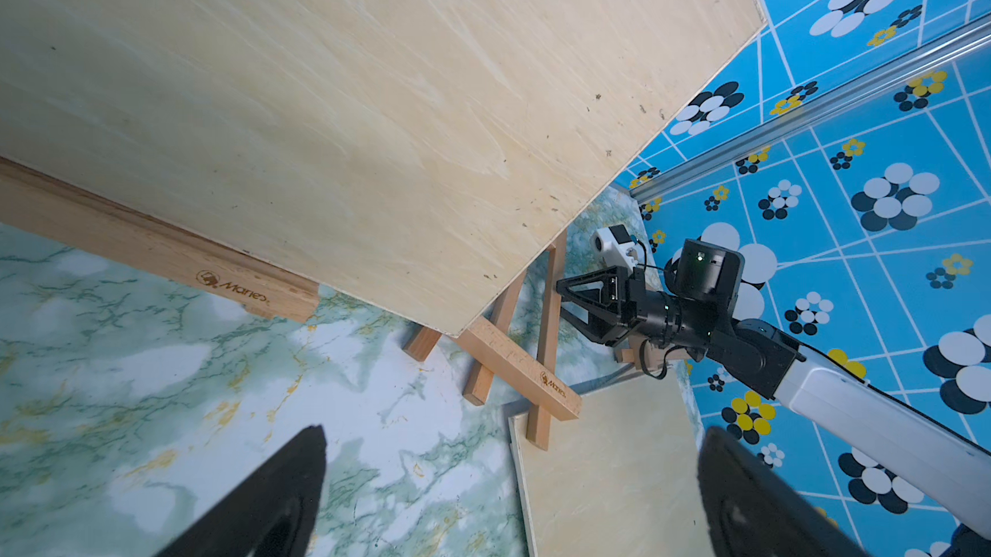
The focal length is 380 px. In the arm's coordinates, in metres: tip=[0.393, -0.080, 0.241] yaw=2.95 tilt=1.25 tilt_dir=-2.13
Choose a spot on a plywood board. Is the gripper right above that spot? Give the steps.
Plywood board: pixel (366, 92)
Where the gripper would land: (220, 491)
Error right in the image ≈ -0.038 m (as if seen from straight overhead; perspective puts the point's pixel right of the landing spot)
Error up in the image ≈ 0.150 m
Image right, in the arm's axes = (cos(yaw), sin(yaw)) = (cos(2.95), sin(2.95)) = (-0.982, 0.190)
Image up, in the arm's axes = (-sin(yaw), cos(yaw)) = (-0.190, -0.982)
Move = error right * image right + error up * image up = -0.038 * (-0.982, 0.190) + 0.150 * (-0.190, -0.982) = (0.009, -0.155) m
Target = tip + move = (0.393, -0.080) + (0.009, -0.155) = (0.402, -0.235) m
Length of the move = sqrt(0.009^2 + (-0.155)^2) = 0.155 m
Lined up (within 0.02 m)? 0.155 >= 0.02, so no
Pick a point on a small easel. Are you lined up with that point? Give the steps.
Small easel: pixel (484, 340)
Where the gripper would land: (220, 491)
Error right in the image ≈ 0.153 m
Error up in the image ≈ 0.110 m
Image right, in the arm's axes = (cos(yaw), sin(yaw)) = (cos(2.95), sin(2.95)) = (-0.982, 0.190)
Image up, in the arm's axes = (-sin(yaw), cos(yaw)) = (-0.190, -0.982)
Move = error right * image right + error up * image up = 0.153 * (-0.982, 0.190) + 0.110 * (-0.190, -0.982) = (-0.171, -0.079) m
Target = tip + move = (0.393, -0.080) + (-0.171, -0.079) = (0.222, -0.159) m
Length of the move = sqrt((-0.171)^2 + (-0.079)^2) = 0.188 m
Lined up (within 0.02 m)? 0.188 >= 0.02, so no
